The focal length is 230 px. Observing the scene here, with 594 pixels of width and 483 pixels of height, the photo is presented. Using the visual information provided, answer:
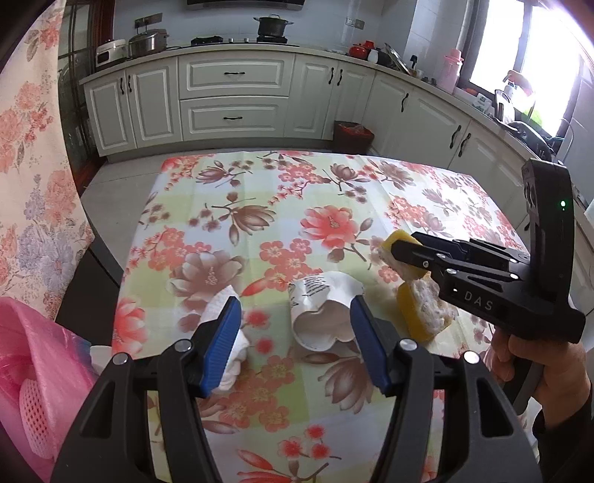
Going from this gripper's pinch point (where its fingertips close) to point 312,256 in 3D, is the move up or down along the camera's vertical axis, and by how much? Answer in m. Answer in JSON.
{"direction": "up", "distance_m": 0.022}

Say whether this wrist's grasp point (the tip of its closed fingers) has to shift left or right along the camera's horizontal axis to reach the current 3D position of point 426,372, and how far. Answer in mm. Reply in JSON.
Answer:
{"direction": "right", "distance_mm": 44}

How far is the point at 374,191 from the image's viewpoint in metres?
0.356

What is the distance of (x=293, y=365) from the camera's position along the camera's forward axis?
0.179 metres

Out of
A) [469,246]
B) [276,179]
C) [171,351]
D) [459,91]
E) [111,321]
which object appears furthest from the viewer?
[459,91]

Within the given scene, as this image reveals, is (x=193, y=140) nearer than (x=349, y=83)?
No

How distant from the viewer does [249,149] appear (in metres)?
1.578

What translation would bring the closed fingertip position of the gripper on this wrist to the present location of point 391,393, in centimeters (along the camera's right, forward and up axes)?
(3.3, -6.9, -1.6)

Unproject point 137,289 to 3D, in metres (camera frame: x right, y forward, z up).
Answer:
(-0.167, 0.196, -0.047)

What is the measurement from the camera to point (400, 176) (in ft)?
1.357

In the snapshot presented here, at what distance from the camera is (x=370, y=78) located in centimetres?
125.4

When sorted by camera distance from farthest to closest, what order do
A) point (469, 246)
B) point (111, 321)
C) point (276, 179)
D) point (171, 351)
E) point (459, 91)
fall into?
point (459, 91) > point (111, 321) > point (276, 179) > point (469, 246) > point (171, 351)

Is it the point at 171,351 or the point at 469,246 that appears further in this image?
the point at 469,246

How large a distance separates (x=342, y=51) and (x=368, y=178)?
187.2 centimetres

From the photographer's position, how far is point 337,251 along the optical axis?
266 millimetres

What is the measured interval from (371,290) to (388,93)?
4.888 feet

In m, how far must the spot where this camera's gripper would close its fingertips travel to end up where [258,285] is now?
0.101

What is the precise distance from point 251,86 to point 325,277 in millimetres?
1488

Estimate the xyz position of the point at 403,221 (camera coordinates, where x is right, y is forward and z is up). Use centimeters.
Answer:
(16.4, 32.0, 3.5)

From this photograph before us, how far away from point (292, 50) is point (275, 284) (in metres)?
1.483

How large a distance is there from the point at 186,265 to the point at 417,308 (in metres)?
0.240

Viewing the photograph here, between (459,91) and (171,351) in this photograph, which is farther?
(459,91)

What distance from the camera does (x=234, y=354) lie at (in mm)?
148

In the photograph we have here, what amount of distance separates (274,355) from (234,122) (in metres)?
1.572

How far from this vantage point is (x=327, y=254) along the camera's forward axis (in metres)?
0.261

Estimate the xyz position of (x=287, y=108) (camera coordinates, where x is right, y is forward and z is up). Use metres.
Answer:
(-0.058, 1.378, 0.935)

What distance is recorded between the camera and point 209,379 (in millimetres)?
67
